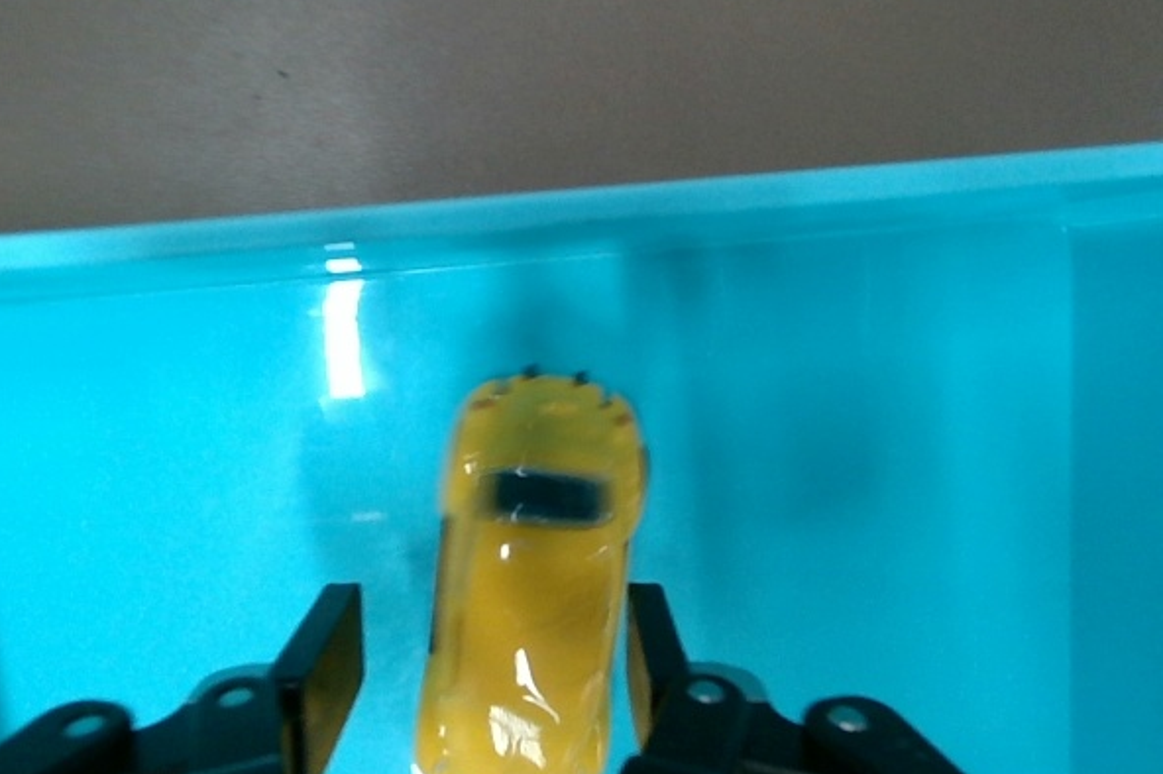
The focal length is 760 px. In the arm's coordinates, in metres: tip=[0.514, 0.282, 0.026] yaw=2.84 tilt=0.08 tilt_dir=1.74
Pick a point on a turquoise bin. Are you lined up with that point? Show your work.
Turquoise bin: pixel (140, 444)
Where the gripper would land: (492, 620)
Offset right in the image ≈ -0.088 m
Offset up in the image ≈ 0.032 m
Image right, in the arm's axes = (cos(yaw), sin(yaw)) = (cos(2.84), sin(2.84)) = (-0.955, 0.297)
Image up, in the arm's axes = (-sin(yaw), cos(yaw)) = (-0.297, -0.955)
Move = offset right × image right + offset up × image up = -0.088 × (-0.955, 0.297) + 0.032 × (-0.297, -0.955) = (0.075, -0.057) m
New position = tip + move = (0.514, 0.282) + (0.075, -0.057) = (0.589, 0.225) m
Length of the move = √(0.075² + (-0.057)²) = 0.094 m
Lined up (within 0.02 m)? 0.094 ≥ 0.02, so no
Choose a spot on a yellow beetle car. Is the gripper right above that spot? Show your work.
Yellow beetle car: pixel (529, 608)
Where the gripper would land: (492, 620)
Offset right in the image ≈ 0.008 m
Offset up in the image ≈ 0.009 m
Image right, in the arm's axes = (cos(yaw), sin(yaw)) = (cos(2.84), sin(2.84)) = (-0.955, 0.297)
Image up, in the arm's axes = (-sin(yaw), cos(yaw)) = (-0.297, -0.955)
Move = offset right × image right + offset up × image up = 0.008 × (-0.955, 0.297) + 0.009 × (-0.297, -0.955) = (-0.010, -0.006) m
New position = tip + move = (0.514, 0.282) + (-0.010, -0.006) = (0.504, 0.276) m
Length of the move = √((-0.010)² + (-0.006)²) = 0.012 m
Lined up (within 0.02 m)? 0.012 < 0.02, so yes
